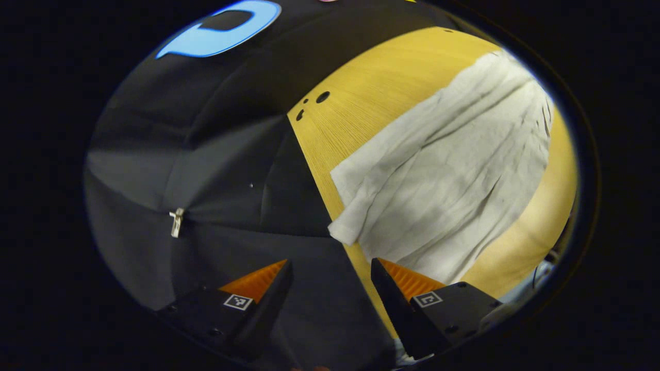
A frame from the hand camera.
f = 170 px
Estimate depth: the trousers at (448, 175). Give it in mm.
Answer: about 161 mm
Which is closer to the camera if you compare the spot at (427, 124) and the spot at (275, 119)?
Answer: the spot at (427, 124)
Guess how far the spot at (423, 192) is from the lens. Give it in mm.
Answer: about 178 mm
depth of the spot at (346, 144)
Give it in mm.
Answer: about 299 mm
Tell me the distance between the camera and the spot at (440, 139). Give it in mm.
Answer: about 180 mm
